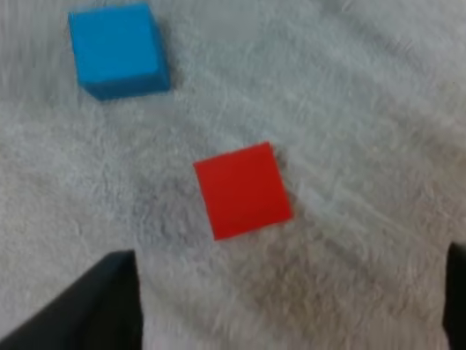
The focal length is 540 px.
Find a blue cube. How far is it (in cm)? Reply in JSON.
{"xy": [117, 48], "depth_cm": 26.0}
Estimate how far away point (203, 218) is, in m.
0.29
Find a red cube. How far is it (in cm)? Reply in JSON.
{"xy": [241, 189], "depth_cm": 28.1}
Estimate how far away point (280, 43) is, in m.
0.30
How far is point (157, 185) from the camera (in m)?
0.29
